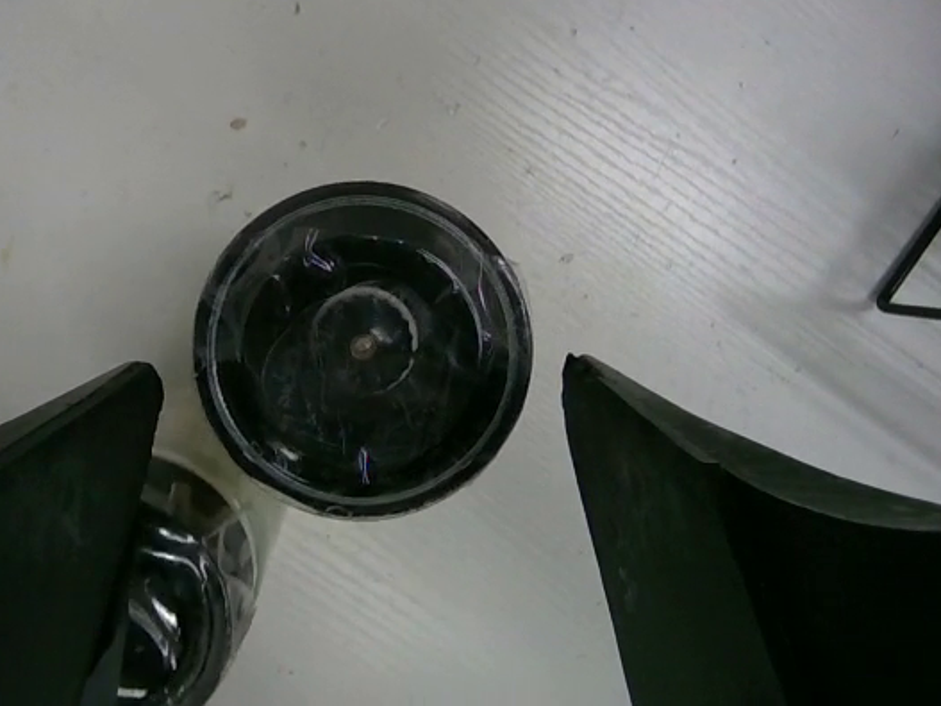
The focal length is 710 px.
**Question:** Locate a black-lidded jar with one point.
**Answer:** (365, 358)

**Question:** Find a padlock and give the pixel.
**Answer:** This photo doesn't show any padlock.

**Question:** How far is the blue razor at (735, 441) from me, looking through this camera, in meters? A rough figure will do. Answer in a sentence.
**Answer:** No blue razor in view, so I can't say.

